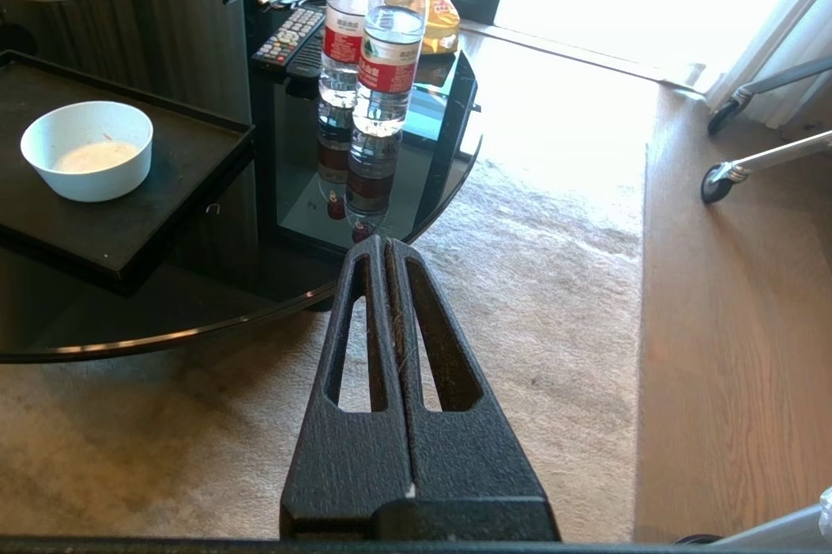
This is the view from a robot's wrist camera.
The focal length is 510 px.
<question>With x increasing rightward, is the step dx from the bowl near (87, 142) to the image centre positive?</question>
<answer>yes</answer>
<question>Which vertical edge of the picture, right or left, is furthest from the bowl near (87, 142)?</question>
<answer>right</answer>
